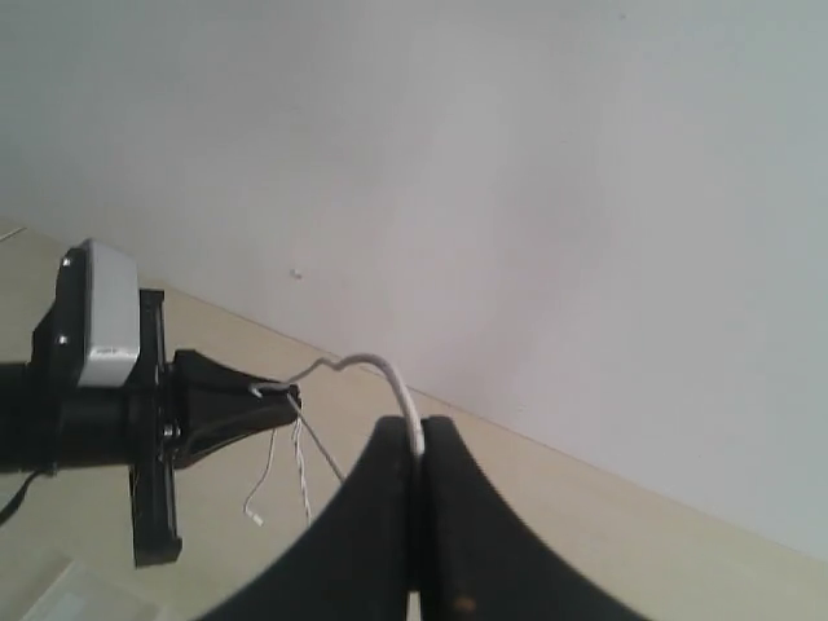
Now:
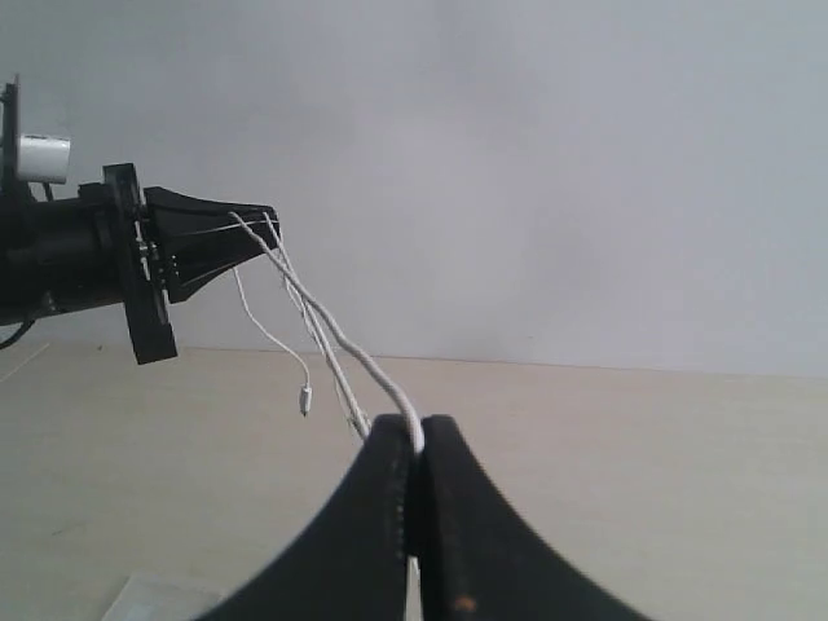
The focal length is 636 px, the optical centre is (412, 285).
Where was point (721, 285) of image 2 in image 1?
[727, 434]
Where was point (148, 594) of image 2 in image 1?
[88, 579]
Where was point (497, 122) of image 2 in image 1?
[577, 217]
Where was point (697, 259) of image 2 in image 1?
[717, 407]
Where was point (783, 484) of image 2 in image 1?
out of view
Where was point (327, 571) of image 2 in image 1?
on the gripper
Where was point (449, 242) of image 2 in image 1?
[480, 300]
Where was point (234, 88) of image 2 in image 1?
[308, 73]
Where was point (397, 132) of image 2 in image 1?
[469, 185]
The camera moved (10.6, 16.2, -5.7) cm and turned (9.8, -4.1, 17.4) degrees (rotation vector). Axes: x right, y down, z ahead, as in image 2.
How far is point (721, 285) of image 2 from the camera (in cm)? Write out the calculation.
Same point in image 1: (727, 434)
Lens distortion: small
With the camera's turn undone = (727, 434) rotated by (-9.8, 4.1, -17.4) degrees = (852, 442)
Disparity in y = 442 - 285 = 157 px
Pixels from centre = 442 - 285 = 157 px
Depth = (focal length * move down - pixels from centre * move ahead) / disparity = (636 * 16.2 - 157 * (-5.7)) / 157 = (10303.2 - (-894.9)) / 157 = 11198.1 / 157 = 71.3 cm
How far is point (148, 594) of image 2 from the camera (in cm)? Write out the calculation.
Same point in image 1: (88, 579)
Lens distortion: small
With the camera's turn undone = (88, 579) rotated by (-9.8, 4.1, -17.4) degrees = (237, 799)
Disparity in y = 799 - 594 = 205 px
Pixels from centre = 799 - 285 = 514 px
Depth = (focal length * move down - pixels from centre * move ahead) / disparity = (636 * 16.2 - 514 * (-5.7)) / 205 = (10303.2 - (-2929.8)) / 205 = 13233 / 205 = 64.6 cm
